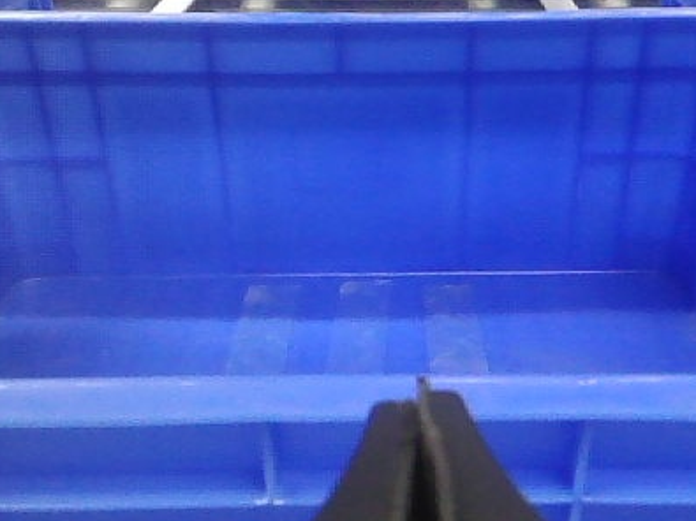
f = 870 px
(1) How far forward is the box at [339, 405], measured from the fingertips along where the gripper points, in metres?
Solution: That'd be 0.060 m.
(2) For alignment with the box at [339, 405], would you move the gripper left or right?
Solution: I'd say left.
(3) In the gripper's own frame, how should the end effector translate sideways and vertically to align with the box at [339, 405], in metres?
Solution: You'd move 0.017 m to the left and 0.029 m down.
